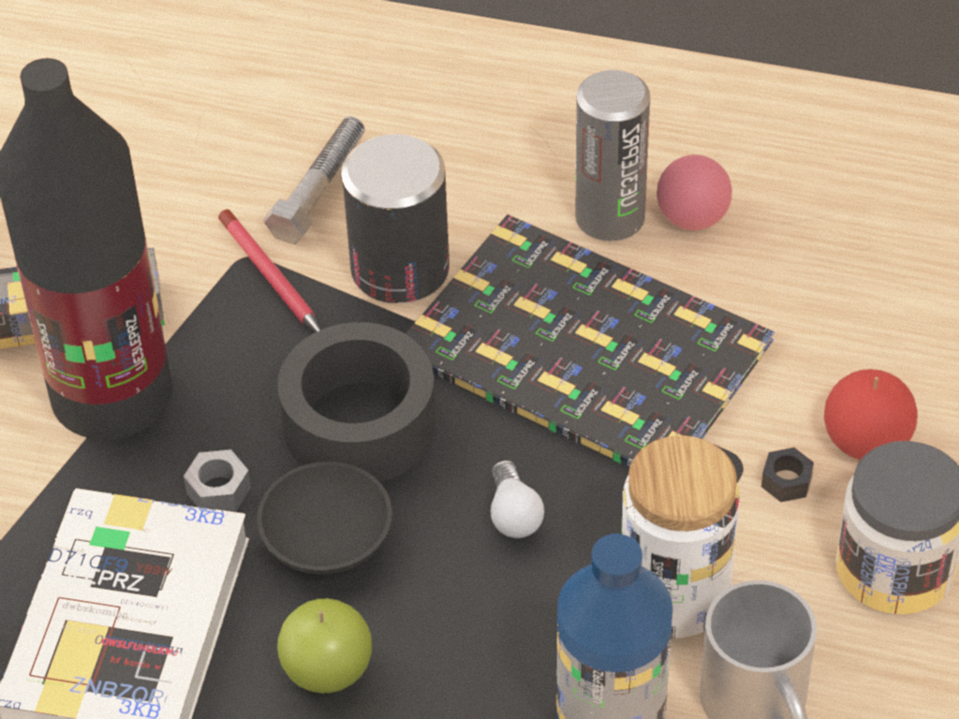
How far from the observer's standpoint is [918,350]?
1.781 metres

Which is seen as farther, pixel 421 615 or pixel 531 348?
pixel 531 348

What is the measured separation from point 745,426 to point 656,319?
0.110 meters

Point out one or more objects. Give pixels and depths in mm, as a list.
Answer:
- bottle [83,260]: 1602 mm
- bowl [324,517]: 1689 mm

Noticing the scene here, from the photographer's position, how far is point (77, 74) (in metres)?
1.988

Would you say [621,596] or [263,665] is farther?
[263,665]

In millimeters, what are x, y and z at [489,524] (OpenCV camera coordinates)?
(7, 113, 1687)

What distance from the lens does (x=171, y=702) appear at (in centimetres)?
156.6

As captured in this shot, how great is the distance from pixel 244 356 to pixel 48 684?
318 mm

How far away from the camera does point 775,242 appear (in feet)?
6.077

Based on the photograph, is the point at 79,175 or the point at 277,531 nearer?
the point at 79,175

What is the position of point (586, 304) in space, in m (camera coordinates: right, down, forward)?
(0.078, -0.040, 1.803)

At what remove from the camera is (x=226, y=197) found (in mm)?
1895

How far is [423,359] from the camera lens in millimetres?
1722

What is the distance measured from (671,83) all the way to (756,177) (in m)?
0.121

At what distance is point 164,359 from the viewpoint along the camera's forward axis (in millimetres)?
1735

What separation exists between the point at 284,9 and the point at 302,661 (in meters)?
0.672

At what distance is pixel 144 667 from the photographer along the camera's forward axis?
5.197ft
